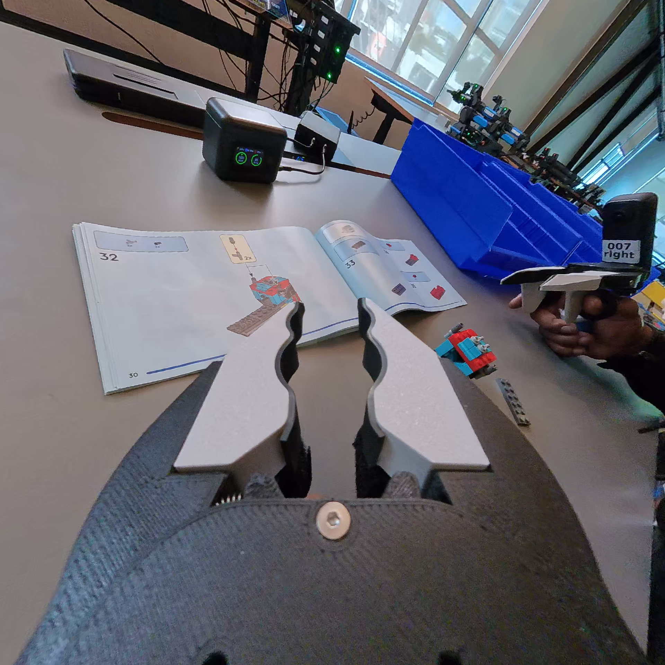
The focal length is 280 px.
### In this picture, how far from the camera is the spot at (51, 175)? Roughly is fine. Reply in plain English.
Measured from the camera, the spot at (51, 175) is 0.21 meters away.

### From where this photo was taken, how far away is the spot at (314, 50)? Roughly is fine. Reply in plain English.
The z-distance from the camera to the spot at (314, 50) is 1.18 meters.

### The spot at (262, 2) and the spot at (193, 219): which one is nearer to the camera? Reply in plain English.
Of the spot at (262, 2) and the spot at (193, 219), the shallower in depth is the spot at (193, 219).

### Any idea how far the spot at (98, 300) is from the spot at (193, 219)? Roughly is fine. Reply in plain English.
The 3D distance between the spot at (98, 300) and the spot at (193, 219) comes to 0.11 meters.

